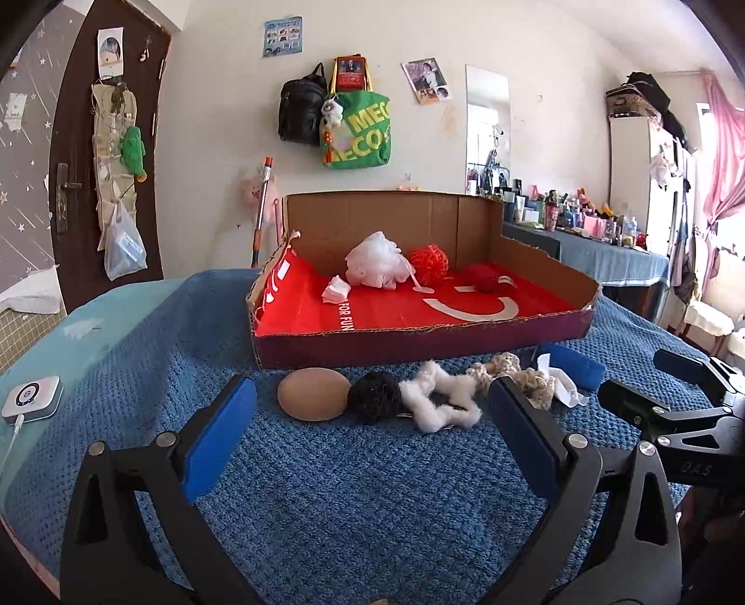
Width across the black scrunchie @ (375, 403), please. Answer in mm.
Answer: roughly 38 mm
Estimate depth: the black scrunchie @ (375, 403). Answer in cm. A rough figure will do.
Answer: roughly 18 cm
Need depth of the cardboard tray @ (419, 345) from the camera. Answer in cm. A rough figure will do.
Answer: roughly 23 cm
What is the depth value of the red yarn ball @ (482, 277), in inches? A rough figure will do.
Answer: roughly 16 in
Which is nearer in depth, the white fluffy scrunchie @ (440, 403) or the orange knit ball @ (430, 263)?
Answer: the white fluffy scrunchie
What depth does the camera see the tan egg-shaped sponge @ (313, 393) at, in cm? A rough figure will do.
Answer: roughly 19 cm
